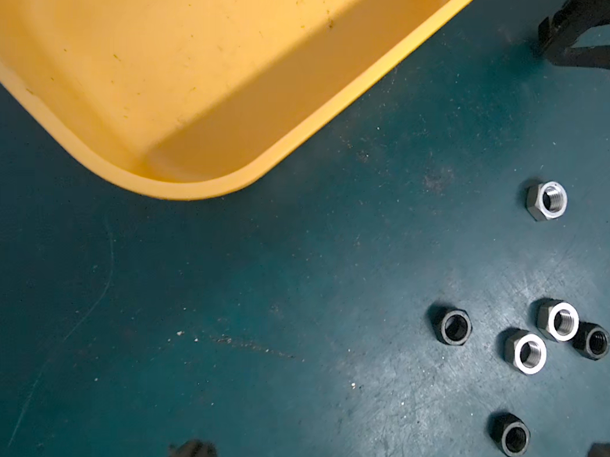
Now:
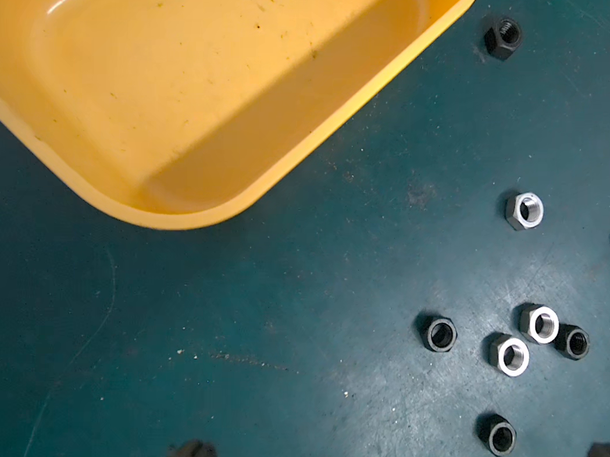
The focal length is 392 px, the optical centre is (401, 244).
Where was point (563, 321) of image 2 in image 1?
[583, 318]
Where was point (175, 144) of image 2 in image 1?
[180, 112]
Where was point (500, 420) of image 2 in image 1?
[514, 420]
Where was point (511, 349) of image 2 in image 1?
[528, 345]
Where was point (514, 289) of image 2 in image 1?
[533, 283]
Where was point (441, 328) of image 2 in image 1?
[455, 320]
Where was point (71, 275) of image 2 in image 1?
[67, 247]
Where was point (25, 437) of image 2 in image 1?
[14, 416]
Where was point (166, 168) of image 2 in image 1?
[170, 137]
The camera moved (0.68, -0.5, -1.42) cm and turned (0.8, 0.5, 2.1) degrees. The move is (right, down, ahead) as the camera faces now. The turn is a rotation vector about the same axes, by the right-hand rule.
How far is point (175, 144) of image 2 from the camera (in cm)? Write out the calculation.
Match in image 1: (180, 112)
Lens distortion: small, but non-square pixels can throw off triangulation
Depth ≈ 22.3 cm
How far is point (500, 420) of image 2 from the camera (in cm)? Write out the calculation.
Match in image 1: (514, 420)
Lens distortion: small, but non-square pixels can throw off triangulation
Depth ≈ 26.1 cm
